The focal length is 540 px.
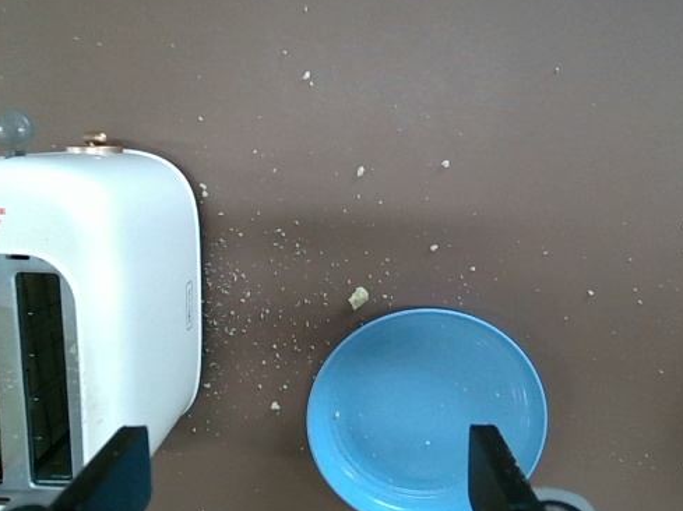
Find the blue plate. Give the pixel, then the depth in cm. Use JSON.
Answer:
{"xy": [423, 415], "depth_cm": 46.9}

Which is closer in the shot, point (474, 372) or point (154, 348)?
point (154, 348)

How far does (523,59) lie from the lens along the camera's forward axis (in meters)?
0.411

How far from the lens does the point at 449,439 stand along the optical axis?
47.2cm

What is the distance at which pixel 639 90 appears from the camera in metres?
0.413

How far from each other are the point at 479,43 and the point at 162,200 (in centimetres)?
26.5

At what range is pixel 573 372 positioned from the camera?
1.516 ft

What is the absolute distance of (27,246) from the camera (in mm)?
288

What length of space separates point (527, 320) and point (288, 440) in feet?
0.760

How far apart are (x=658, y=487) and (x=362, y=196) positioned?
368 millimetres

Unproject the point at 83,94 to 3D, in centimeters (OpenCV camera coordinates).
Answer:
(-20.7, -12.9, 42.8)

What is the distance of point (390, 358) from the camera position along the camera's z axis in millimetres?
455

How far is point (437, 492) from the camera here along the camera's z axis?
18.87 inches

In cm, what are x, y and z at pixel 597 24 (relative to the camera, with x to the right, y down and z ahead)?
(19.6, -17.7, 40.4)

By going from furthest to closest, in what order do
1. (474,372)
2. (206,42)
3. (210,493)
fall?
1. (210,493)
2. (474,372)
3. (206,42)

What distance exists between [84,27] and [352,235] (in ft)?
0.881

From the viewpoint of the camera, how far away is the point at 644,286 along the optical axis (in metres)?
0.445
